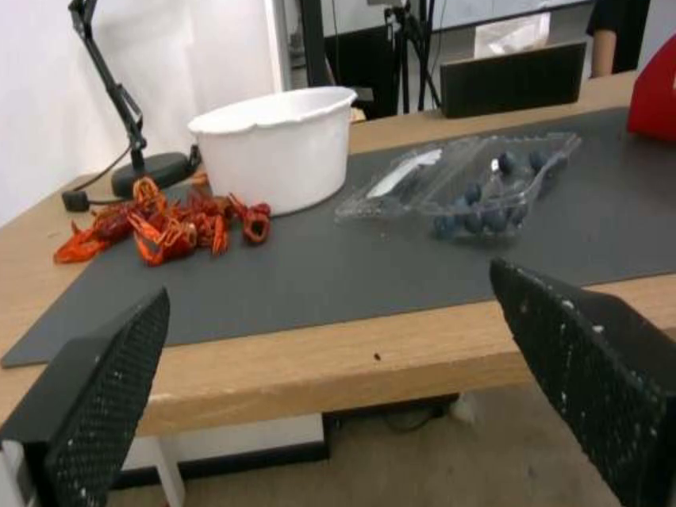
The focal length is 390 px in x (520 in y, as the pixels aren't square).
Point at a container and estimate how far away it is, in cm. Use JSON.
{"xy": [275, 150], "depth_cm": 44.1}
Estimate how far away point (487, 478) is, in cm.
104.5
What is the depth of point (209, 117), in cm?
57.4
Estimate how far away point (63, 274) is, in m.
0.46
